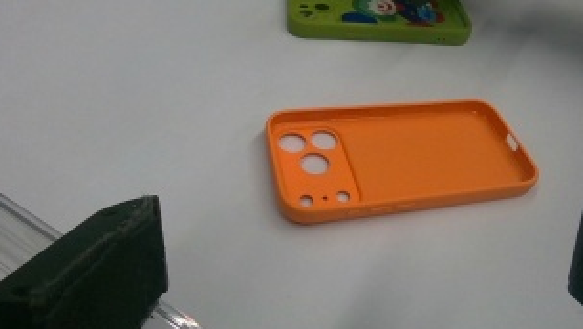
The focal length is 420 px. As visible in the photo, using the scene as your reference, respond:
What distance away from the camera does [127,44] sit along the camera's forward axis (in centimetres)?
31.3

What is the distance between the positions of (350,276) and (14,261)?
0.153 m

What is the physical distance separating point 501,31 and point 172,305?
1.116 ft

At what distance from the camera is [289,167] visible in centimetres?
23.5

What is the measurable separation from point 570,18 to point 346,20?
0.226 meters

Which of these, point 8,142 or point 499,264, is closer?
point 499,264

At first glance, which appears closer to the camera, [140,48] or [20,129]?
[20,129]

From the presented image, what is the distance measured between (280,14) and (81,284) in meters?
0.320

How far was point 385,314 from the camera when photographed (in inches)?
7.20

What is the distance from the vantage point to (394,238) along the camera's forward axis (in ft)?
0.688

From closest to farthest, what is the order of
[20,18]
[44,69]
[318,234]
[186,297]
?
1. [186,297]
2. [318,234]
3. [44,69]
4. [20,18]

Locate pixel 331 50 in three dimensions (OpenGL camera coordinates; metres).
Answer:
(0.031, 0.086, -0.319)

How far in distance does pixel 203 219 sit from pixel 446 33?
24.2cm

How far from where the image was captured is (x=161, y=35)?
32.2 cm

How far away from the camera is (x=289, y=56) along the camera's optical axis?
1.021ft

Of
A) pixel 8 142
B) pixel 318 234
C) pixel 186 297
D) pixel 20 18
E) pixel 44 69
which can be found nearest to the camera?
pixel 186 297

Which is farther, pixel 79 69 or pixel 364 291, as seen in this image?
pixel 79 69

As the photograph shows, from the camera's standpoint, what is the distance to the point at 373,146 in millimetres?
248

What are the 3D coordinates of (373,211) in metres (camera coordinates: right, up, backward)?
(0.044, -0.025, -0.215)

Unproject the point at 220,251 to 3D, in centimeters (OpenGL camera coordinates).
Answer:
(-3.4, -4.2, -20.2)

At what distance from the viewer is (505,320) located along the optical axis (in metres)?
0.182

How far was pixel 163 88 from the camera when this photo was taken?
281mm

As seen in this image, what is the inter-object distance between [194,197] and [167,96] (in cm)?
8.6
